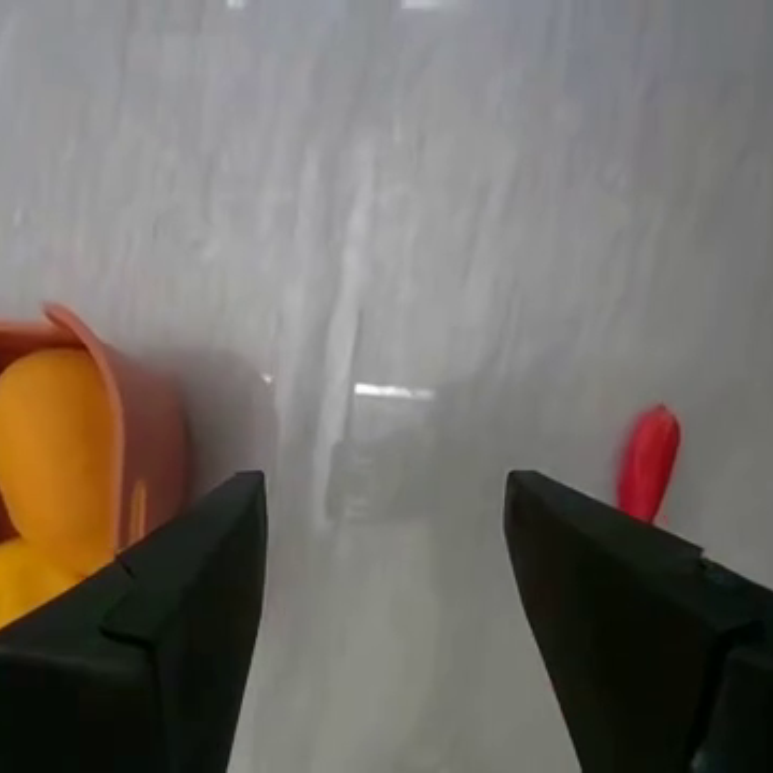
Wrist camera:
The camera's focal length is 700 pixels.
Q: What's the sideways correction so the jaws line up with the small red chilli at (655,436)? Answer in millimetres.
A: From here, 94 mm right.
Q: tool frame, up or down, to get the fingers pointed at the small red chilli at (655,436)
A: Move down.
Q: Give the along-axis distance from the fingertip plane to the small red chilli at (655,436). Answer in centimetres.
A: Around 10.6 cm to go.
